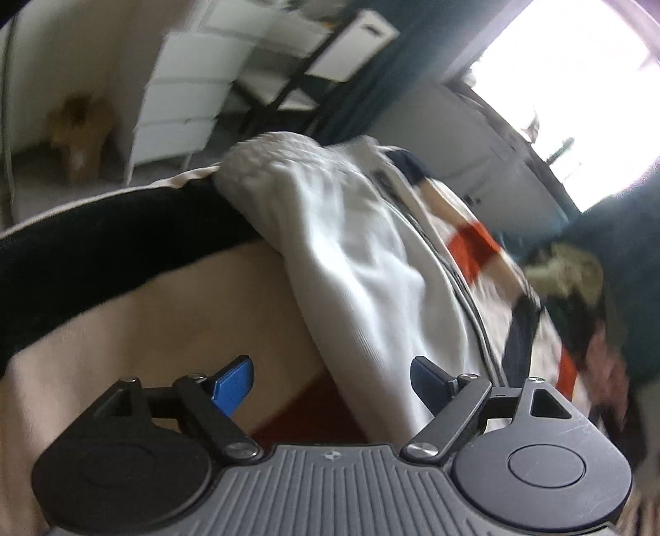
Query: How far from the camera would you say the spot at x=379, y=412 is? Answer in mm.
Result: Roughly 195 mm.
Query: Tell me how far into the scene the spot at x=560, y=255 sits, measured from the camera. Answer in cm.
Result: The spot at x=560, y=255 sits about 135.2 cm away.
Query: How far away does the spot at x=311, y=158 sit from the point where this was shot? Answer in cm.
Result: I'd estimate 26.0 cm.
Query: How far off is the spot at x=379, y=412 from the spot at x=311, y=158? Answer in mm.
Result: Approximately 215 mm.
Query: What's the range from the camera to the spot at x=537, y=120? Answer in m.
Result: I'd estimate 1.141 m.
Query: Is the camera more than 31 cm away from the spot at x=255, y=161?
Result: no
